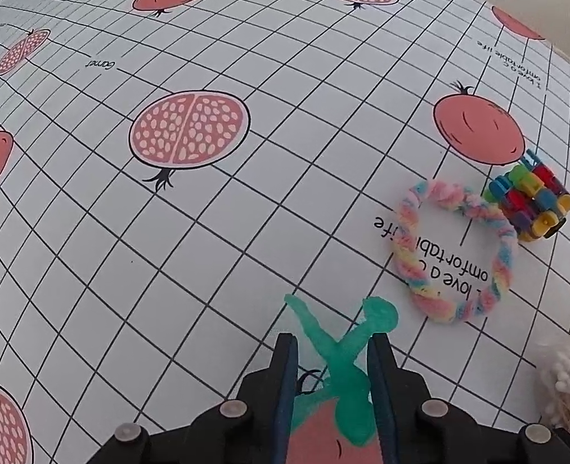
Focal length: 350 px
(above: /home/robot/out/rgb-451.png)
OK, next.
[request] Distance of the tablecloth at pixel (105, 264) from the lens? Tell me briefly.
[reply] Roughly 15.0 centimeters from the viewpoint.
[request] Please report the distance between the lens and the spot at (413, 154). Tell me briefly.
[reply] 18.5 centimeters, roughly.
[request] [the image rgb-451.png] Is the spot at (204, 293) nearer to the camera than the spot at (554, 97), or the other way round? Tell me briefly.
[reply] Going with the spot at (204, 293).
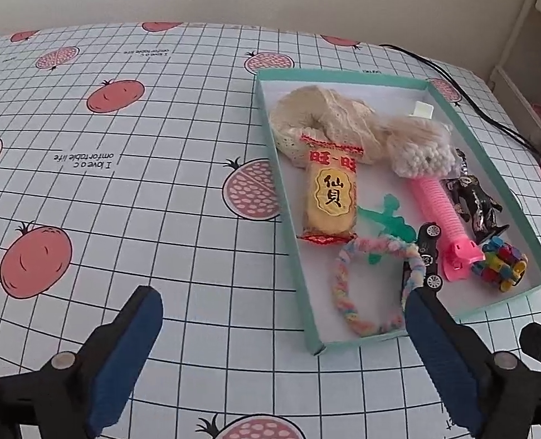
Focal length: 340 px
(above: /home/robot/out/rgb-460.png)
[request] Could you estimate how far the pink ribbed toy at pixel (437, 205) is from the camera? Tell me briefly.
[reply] 26.8 centimeters from the camera.
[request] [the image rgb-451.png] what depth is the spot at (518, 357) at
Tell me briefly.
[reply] Looks like 13.8 centimeters.
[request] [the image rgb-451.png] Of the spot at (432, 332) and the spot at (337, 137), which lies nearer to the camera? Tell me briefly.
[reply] It's the spot at (432, 332).
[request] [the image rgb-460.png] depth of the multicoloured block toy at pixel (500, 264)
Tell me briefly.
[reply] Around 23.0 centimeters.
